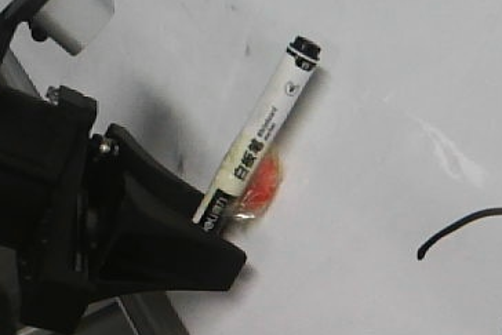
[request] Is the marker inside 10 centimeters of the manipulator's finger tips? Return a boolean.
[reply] False
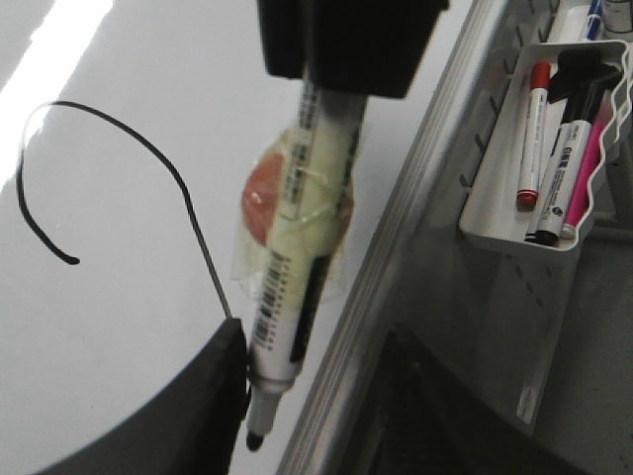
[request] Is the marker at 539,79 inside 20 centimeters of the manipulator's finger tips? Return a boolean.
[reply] False
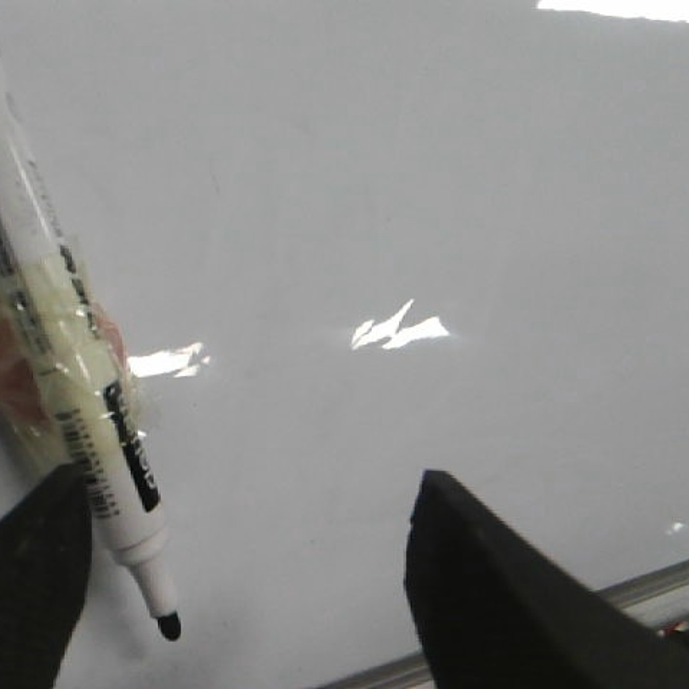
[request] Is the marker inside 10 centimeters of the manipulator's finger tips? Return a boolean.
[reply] True
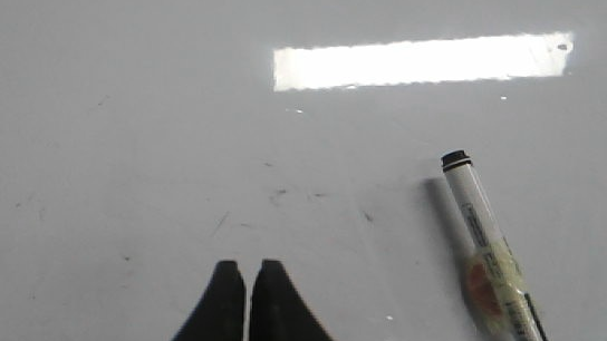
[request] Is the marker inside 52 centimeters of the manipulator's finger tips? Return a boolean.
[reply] True
